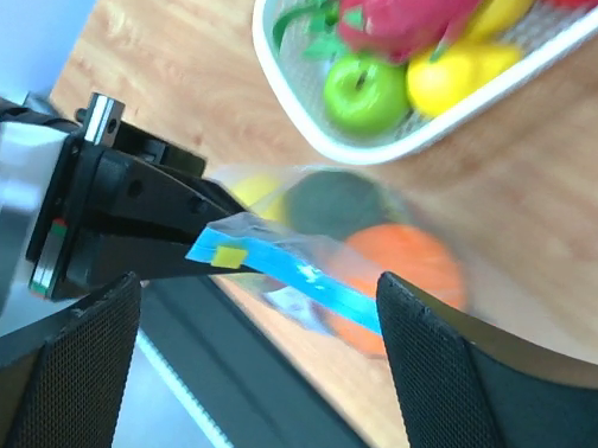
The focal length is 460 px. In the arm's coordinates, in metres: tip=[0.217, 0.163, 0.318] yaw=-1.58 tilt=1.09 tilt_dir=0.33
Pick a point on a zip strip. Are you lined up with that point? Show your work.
Zip strip: at (298, 273)
Where the gripper would land, going straight down: (343, 280)
Gap right in the image ≈ -0.018 m
Gap up in the image ≈ 0.004 m
Image right, in the arm's axes = (cos(yaw), sin(yaw)) = (cos(-1.58), sin(-1.58)) = (-0.009, -1.000)
Image up, in the arm's axes = (-sin(yaw), cos(yaw)) = (1.000, -0.009)
Move = gap right × image right + gap up × image up = -0.018 × (-0.009, -1.000) + 0.004 × (1.000, -0.009) = (0.004, 0.018) m
Goal = tip + move = (0.217, 0.163) + (0.004, 0.018) = (0.221, 0.181) m
Distance to move = √(0.004² + 0.018²) = 0.018 m
Lined up (within 0.02 m)? 0.018 < 0.02, so yes
